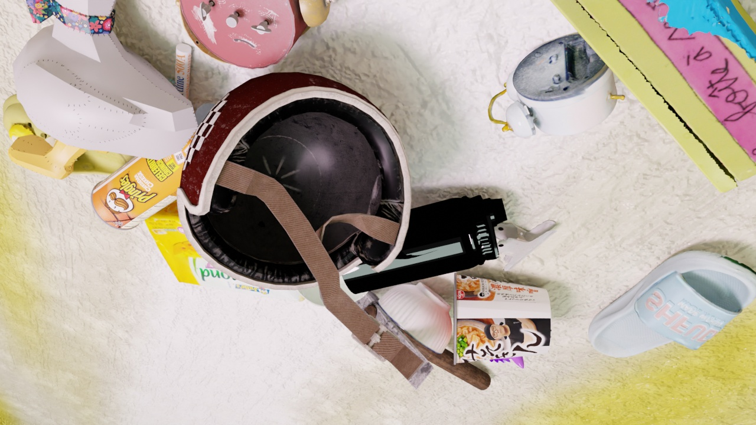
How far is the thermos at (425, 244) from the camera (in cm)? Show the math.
Opposite edges: (343, 276), (495, 240)
Physical size parallel to the image plane ≈ 18.8 cm
Apparent size = √((495 - 343)² + (276 - 240)²) = 156 px
Focal length ≈ 540 px
Distance from the camera = focal length × physical size / apparent size = 540 × 18.8 / 156 = 65.1 cm
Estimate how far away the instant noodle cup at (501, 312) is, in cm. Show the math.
Opposite edges: (453, 318), (550, 318)
Physical size parallel to the image plane ≈ 13.2 cm
Apparent size = 550 - 453 = 97 px
Distance from the camera = focal length × physical size / apparent size = 540 × 13.2 / 97 = 73.5 cm
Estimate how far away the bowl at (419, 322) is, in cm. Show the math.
Opposite edges: (384, 293), (448, 344)
Physical size parallel to the image plane ≈ 11.9 cm
Apparent size = √((448 - 384)² + (344 - 293)²) = 82 px
Distance from the camera = focal length × physical size / apparent size = 540 × 11.9 / 82 = 78.4 cm
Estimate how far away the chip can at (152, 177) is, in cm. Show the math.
Opposite edges: (91, 198), (213, 105)
Physical size parallel to the image plane ≈ 19.4 cm
Apparent size = √((213 - 91)² + (198 - 105)²) = 153 px
Distance from the camera = focal length × physical size / apparent size = 540 × 19.4 / 153 = 68.5 cm
